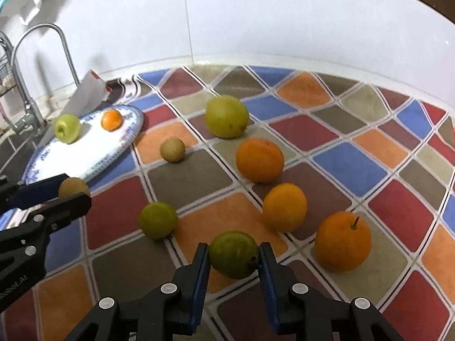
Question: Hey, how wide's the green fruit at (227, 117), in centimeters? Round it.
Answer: Around 5cm.

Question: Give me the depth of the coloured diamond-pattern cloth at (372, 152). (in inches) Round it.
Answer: Around 9in.

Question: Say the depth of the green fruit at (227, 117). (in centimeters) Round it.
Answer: Around 21cm.

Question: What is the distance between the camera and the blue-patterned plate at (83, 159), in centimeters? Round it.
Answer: Around 23cm.

